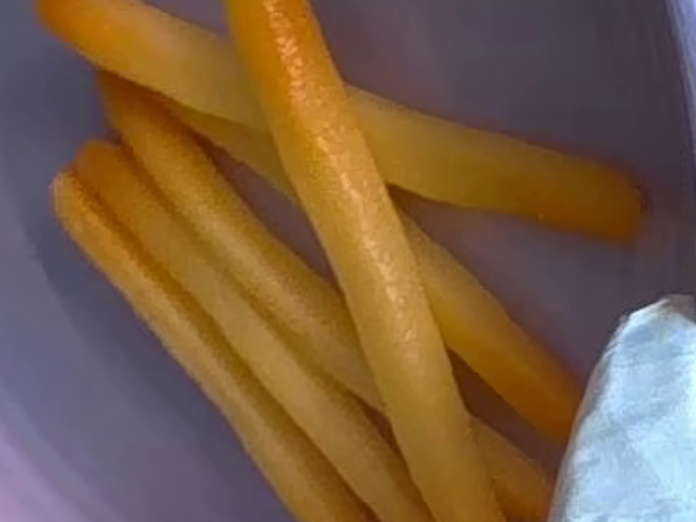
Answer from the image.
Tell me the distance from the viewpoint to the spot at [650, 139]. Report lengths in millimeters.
Its depth is about 153 mm.
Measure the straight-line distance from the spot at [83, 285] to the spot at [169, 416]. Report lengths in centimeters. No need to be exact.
Roughly 3 cm.
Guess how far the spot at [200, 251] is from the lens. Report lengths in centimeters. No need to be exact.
Somewhere near 20 cm.
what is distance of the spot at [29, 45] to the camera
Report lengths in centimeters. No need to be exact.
Approximately 23 cm.
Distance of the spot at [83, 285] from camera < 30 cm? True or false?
true
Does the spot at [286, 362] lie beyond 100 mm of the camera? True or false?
true
